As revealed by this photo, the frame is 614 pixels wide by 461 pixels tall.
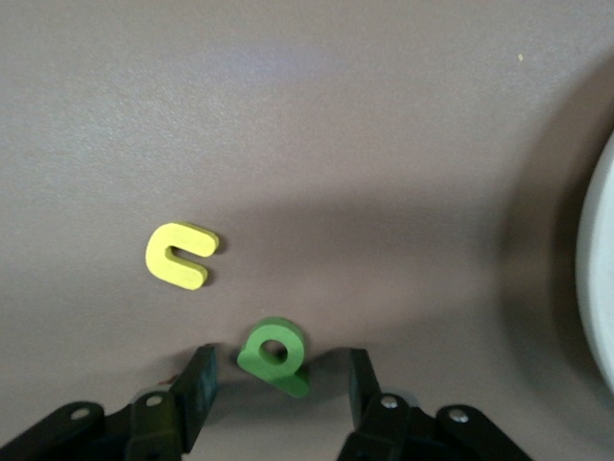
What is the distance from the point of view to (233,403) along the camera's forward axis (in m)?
0.16

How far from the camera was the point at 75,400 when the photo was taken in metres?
0.16

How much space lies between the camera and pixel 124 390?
0.516 ft

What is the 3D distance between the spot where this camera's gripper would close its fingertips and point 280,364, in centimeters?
1.4

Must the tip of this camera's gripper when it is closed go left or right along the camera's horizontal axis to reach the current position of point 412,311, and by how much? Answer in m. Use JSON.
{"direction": "right", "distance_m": 0.054}

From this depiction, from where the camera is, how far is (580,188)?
0.486ft

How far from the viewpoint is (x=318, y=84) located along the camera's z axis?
5.62 inches

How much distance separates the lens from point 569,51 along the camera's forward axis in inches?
5.61

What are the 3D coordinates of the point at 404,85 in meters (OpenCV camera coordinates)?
(0.037, -0.057, 0.144)

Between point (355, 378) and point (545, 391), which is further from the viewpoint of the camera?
point (545, 391)

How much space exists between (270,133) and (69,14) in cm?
8.7

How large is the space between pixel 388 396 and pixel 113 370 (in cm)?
11.5

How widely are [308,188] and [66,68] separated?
10.3 cm

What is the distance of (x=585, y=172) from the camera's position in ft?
0.48

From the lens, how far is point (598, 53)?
0.468 feet

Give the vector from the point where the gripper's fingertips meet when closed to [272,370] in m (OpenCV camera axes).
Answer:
(-0.004, -0.004, -0.013)

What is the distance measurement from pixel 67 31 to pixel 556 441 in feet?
0.86

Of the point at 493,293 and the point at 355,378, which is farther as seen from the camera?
the point at 493,293

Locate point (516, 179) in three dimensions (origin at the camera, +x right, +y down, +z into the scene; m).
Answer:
(0.083, -0.021, 0.148)

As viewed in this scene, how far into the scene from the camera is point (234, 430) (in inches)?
6.33

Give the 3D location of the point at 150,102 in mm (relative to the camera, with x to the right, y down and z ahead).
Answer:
(-62, -50, 143)

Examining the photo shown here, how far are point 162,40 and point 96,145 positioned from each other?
4.8 cm

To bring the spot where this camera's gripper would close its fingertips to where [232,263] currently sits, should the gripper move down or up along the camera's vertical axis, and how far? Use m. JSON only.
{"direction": "up", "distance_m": 0.047}

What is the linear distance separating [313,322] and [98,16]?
0.474 feet
